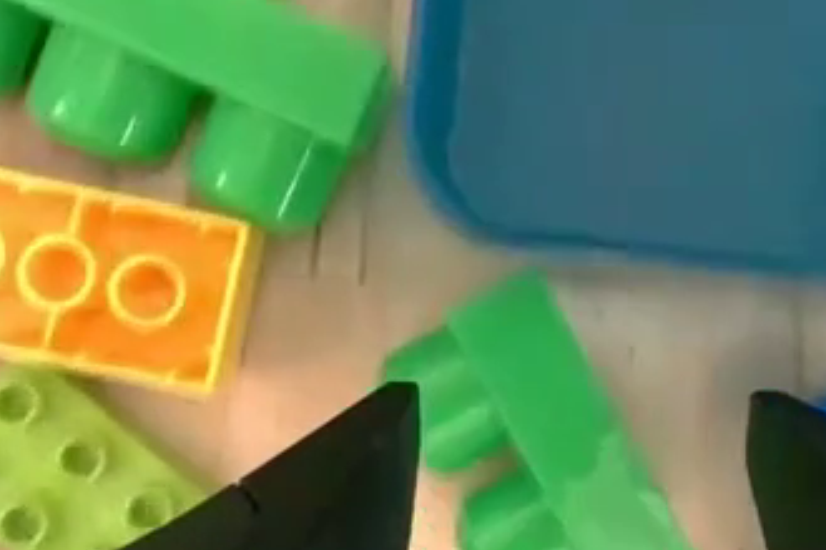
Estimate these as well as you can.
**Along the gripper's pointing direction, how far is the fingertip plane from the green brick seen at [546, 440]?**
3.6 cm

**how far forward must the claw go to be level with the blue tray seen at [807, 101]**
9.4 cm

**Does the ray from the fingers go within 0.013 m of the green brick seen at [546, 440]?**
No

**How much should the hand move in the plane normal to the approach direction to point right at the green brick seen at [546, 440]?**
Left by 0.4 cm, down by 2.5 cm

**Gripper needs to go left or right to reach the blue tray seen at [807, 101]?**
Right

